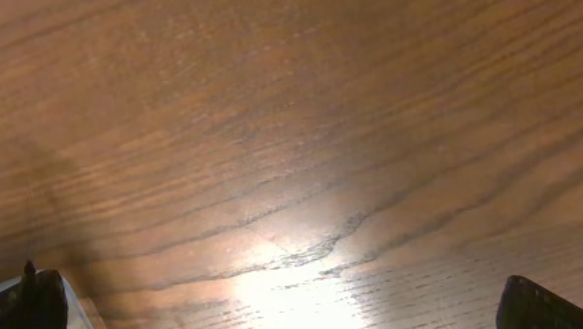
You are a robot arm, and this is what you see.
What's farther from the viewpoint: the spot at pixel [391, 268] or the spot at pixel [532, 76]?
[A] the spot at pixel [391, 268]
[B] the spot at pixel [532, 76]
[A]
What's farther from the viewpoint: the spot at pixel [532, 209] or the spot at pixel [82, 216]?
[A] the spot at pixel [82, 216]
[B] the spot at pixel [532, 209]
[A]
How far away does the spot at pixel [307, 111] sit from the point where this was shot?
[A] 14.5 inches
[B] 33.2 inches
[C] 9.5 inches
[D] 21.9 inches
[C]
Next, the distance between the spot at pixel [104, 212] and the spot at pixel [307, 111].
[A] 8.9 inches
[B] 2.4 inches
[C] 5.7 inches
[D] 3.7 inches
[C]
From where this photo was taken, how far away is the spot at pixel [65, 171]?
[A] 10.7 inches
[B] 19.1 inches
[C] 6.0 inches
[A]
